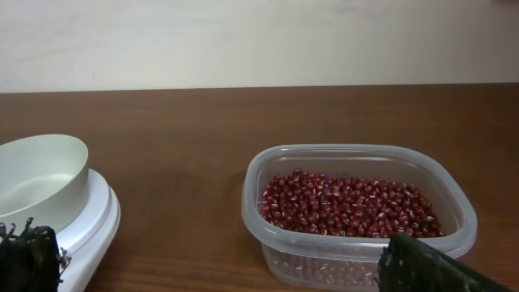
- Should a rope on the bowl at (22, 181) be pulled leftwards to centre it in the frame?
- no
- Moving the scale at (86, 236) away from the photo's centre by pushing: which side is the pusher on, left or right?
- right
